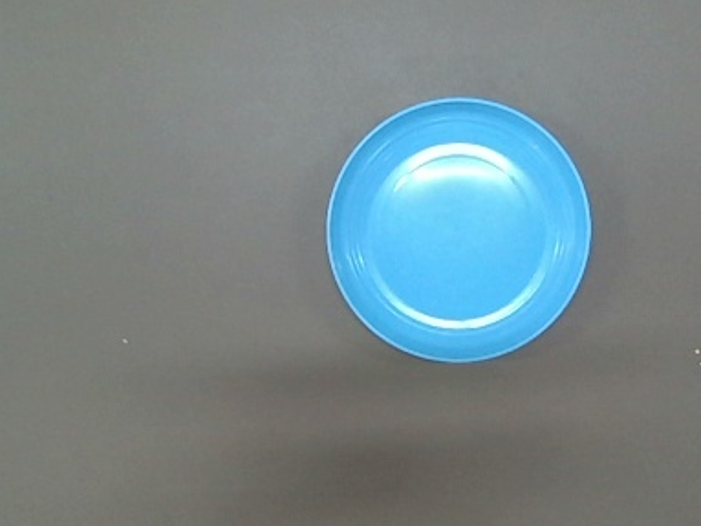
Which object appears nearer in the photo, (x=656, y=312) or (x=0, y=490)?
(x=656, y=312)

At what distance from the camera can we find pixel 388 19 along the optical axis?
546mm

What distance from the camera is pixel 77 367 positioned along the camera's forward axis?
59.1cm

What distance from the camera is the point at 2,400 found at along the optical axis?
60.0cm

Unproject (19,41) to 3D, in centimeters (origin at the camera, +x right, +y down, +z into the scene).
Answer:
(-25.0, -16.7, 57.1)

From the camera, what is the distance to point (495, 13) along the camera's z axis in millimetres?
538

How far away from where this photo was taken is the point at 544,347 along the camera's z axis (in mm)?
557

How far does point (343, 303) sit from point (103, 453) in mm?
237

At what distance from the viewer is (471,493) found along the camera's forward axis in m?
0.572

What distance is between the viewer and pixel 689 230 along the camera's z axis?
53.9 cm

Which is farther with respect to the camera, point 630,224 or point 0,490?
point 0,490

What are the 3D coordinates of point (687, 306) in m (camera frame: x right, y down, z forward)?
(0.269, 0.035, 0.544)

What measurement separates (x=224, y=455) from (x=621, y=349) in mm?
336

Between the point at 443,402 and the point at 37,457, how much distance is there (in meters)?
0.340

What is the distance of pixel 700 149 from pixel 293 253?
0.327 m

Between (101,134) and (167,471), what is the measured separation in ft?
0.903

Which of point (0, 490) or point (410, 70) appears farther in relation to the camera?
point (0, 490)

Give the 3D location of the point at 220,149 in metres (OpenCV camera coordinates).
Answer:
(-0.099, -0.087, 0.566)

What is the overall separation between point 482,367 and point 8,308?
1.260 ft

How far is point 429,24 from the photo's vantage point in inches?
21.39

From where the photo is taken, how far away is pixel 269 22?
554 millimetres
